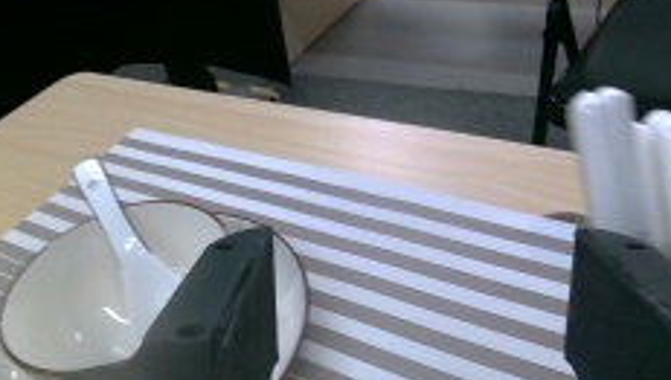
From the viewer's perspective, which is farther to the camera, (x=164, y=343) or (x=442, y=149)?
(x=442, y=149)

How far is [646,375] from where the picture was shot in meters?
0.08

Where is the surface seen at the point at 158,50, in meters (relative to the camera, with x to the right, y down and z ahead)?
(-0.489, -0.384, 1.808)

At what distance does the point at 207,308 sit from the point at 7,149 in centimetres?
59.0

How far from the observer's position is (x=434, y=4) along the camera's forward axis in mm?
2189

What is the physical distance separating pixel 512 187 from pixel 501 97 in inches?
52.26

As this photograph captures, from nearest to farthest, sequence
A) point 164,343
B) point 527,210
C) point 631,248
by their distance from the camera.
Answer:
point 164,343 → point 631,248 → point 527,210

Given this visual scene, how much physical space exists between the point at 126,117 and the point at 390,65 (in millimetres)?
1413

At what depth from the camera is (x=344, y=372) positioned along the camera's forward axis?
328mm

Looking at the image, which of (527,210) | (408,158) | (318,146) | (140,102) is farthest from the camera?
(140,102)

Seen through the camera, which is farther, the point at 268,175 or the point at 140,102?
the point at 140,102

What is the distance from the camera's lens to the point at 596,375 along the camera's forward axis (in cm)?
8.9

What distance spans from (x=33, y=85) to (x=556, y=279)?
4.968ft

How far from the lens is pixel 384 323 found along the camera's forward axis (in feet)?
1.14

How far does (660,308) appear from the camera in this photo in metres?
0.07

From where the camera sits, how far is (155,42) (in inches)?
71.13

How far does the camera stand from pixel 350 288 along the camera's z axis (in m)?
0.37

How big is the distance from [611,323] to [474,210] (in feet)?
1.07

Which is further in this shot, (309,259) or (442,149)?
(442,149)

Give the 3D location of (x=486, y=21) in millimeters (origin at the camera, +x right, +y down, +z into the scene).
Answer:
(484, -534, 2025)

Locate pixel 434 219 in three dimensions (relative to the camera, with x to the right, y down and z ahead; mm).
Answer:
(64, 19, 407)

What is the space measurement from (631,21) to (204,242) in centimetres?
90.6

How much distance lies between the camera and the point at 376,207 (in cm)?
42.7
